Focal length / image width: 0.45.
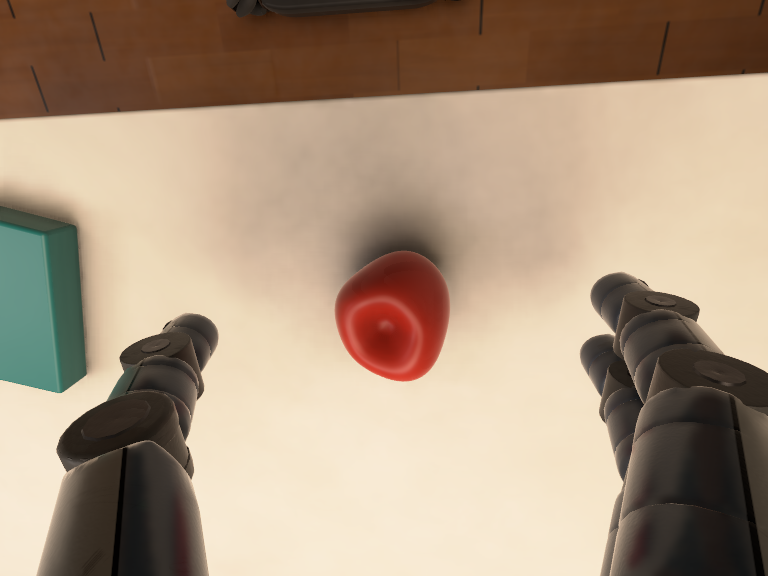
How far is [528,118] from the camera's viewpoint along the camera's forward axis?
146 millimetres

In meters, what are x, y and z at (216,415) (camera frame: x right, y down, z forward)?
(-0.099, 0.075, 0.212)

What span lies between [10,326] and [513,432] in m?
0.27

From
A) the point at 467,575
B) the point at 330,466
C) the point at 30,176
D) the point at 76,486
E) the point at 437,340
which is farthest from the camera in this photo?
the point at 467,575

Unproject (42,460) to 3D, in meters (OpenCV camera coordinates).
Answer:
(-0.222, 0.112, 0.233)

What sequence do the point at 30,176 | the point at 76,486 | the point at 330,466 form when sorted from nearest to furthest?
the point at 76,486
the point at 30,176
the point at 330,466

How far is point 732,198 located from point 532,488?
0.609 feet

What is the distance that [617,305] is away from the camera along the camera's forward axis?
10.3 centimetres

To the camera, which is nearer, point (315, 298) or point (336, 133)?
point (336, 133)

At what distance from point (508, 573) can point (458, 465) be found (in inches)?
4.31

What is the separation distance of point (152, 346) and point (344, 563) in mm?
240

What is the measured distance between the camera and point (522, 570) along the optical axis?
25.2 cm

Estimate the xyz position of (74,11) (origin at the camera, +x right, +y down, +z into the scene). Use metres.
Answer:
(-0.650, -0.580, 0.752)

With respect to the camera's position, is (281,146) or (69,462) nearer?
(69,462)

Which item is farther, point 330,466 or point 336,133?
point 330,466

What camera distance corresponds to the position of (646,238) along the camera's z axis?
16.2cm

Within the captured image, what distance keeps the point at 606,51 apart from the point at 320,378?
35.61 inches

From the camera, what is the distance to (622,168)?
0.15 meters

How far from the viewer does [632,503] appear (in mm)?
48

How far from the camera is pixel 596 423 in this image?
0.20 m

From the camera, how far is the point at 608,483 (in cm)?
21.8

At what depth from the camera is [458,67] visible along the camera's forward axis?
758mm

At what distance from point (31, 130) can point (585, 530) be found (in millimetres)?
373
